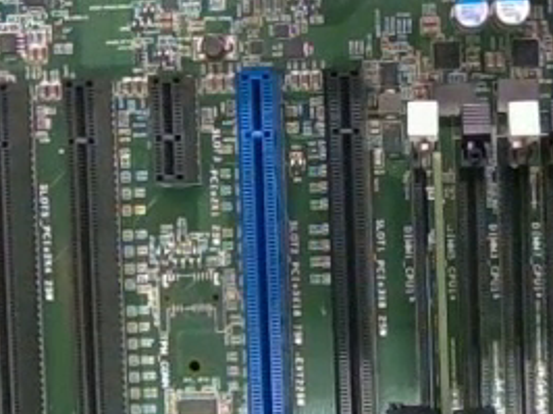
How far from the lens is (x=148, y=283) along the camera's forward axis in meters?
0.207

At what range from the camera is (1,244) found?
211 mm

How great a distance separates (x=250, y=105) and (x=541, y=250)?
0.252ft

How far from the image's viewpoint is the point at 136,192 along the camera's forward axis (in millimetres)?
207

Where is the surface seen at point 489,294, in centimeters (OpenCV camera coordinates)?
(5.1, 2.1, 19.1)

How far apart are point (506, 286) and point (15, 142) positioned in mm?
123

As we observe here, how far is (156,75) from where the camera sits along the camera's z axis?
20.2cm

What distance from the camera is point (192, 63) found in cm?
20.3

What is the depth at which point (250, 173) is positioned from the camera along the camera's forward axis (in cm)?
19.7

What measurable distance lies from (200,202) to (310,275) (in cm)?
3.2

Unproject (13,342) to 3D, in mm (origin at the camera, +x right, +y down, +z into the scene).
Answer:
(-62, 32, 210)

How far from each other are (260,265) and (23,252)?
0.193ft

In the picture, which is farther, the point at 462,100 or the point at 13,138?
the point at 13,138

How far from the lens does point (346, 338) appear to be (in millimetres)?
197

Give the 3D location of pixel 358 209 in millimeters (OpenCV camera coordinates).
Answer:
(20, 0, 195)

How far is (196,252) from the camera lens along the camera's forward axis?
20.5 centimetres

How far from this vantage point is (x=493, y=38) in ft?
0.619

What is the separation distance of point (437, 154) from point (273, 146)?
0.129ft

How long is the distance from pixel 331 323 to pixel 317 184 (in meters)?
0.034
